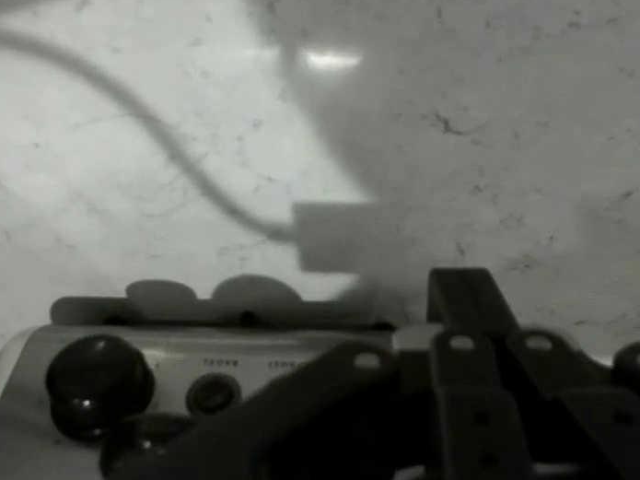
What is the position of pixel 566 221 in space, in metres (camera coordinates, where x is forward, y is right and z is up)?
(0.208, 0.077, 0.006)

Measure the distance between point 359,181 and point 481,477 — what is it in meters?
0.13

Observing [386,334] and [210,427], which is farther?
[386,334]

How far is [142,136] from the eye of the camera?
197 millimetres

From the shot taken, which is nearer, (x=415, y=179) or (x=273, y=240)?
(x=415, y=179)

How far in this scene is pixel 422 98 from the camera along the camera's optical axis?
18.1 centimetres

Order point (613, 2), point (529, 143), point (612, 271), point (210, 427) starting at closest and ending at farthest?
point (210, 427), point (613, 2), point (529, 143), point (612, 271)

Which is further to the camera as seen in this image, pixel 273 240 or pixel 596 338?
pixel 596 338

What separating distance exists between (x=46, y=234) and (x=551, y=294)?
0.17m

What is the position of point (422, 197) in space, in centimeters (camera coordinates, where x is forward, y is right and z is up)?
(20.6, 3.1, 1.3)

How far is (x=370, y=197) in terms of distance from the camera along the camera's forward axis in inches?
8.15

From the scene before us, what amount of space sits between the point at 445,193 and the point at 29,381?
13.8 cm

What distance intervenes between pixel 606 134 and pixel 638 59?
0.02 meters

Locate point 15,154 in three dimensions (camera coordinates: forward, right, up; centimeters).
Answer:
(20.4, -9.1, 2.6)

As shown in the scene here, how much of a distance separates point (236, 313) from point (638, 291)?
0.14m

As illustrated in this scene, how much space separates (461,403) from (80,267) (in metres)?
0.17

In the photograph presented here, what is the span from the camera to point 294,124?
7.48 inches

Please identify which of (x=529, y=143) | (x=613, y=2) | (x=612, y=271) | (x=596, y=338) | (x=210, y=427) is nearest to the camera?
(x=210, y=427)

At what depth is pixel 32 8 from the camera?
171mm

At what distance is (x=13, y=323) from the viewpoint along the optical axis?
0.868 ft

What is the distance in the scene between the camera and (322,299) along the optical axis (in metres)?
0.24

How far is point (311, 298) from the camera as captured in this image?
0.24 m

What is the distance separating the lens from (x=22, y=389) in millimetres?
205
